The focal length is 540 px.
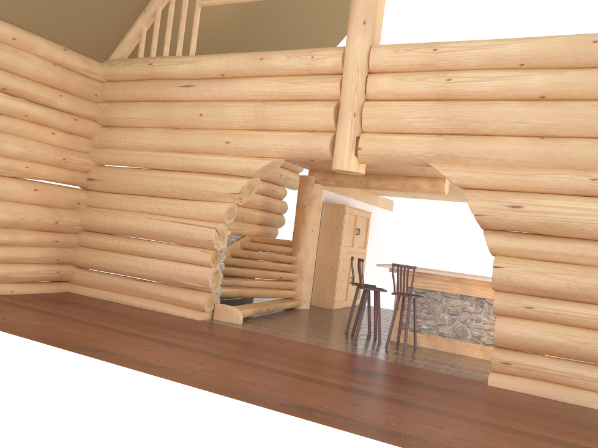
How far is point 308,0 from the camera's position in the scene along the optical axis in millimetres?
12779

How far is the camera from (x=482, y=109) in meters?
7.15

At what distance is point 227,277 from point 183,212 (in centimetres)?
289

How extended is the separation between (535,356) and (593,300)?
958mm

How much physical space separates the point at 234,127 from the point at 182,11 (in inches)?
101

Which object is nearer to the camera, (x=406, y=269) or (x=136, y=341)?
(x=136, y=341)

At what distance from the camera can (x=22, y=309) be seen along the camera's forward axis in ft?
26.1

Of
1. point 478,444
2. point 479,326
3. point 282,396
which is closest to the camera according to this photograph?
point 478,444

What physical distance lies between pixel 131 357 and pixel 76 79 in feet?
19.6

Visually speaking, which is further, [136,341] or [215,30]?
[215,30]

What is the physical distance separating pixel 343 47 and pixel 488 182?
302 cm

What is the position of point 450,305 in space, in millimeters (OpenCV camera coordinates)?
(2453, 1321, 8820)

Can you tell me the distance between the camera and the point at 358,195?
48.2 ft

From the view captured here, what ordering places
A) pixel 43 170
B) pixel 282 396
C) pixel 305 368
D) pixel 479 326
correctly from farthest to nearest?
1. pixel 43 170
2. pixel 479 326
3. pixel 305 368
4. pixel 282 396

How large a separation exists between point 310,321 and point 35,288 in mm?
4970

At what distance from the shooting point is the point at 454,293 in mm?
8753

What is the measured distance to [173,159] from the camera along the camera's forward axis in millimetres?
9420

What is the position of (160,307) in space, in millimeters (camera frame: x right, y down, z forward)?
(-2364, 1416, 9205)

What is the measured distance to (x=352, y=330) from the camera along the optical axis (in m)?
9.16

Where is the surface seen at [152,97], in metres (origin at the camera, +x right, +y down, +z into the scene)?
(-2.65, -2.30, 9.84)

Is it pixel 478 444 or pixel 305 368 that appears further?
pixel 305 368

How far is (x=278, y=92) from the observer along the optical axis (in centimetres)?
863

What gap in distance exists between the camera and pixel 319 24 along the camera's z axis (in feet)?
45.0
